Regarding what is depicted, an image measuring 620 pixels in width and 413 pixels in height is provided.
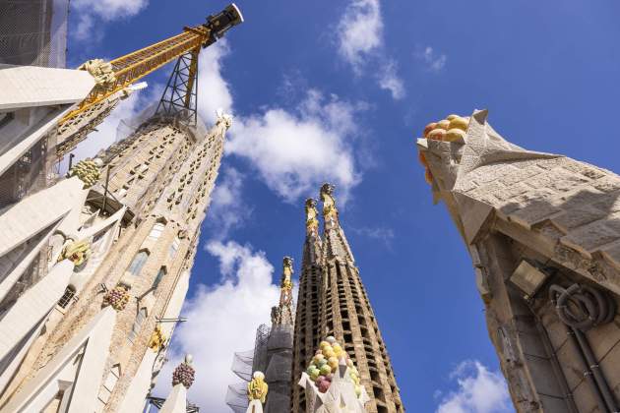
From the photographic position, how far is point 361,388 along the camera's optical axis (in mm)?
13250

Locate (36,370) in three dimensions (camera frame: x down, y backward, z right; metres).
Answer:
(3.58, -9.74, -5.97)

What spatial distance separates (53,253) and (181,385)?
4560 mm

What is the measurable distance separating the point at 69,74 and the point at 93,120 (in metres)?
16.0

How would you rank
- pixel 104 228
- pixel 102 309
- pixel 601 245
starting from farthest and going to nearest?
pixel 104 228 → pixel 102 309 → pixel 601 245

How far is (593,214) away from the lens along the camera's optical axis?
356 centimetres

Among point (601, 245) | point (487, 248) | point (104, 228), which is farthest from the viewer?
point (104, 228)

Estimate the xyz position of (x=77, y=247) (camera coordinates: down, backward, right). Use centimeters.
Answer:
(95, -1038, -542)

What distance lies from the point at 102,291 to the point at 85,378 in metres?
3.00

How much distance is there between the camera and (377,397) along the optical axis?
68.7 ft

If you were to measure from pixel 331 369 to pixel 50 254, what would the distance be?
7385mm

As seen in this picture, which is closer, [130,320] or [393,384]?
[130,320]

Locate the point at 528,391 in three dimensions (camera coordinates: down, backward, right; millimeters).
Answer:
(1499, -3604, 1770)

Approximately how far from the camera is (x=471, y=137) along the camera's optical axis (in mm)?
5477

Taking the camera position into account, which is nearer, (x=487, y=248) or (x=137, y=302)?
(x=487, y=248)

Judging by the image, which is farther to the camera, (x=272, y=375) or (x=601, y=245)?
(x=272, y=375)

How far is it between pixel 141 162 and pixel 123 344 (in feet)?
35.4

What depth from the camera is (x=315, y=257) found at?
36.9 meters

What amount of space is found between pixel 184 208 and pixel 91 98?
5.33 metres

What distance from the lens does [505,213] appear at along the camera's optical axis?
4152 millimetres

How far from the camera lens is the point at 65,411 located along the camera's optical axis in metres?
8.53

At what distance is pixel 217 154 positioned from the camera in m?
23.1

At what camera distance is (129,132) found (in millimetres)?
26984
